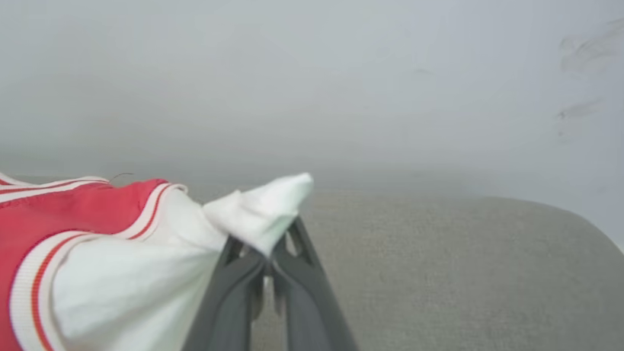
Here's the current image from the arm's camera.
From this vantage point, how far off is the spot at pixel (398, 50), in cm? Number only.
47
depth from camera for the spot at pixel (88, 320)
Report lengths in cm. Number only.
12
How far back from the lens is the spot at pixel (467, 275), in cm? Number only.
35
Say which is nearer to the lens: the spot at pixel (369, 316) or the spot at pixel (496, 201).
spot at pixel (369, 316)
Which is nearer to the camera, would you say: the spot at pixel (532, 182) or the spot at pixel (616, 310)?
spot at pixel (616, 310)
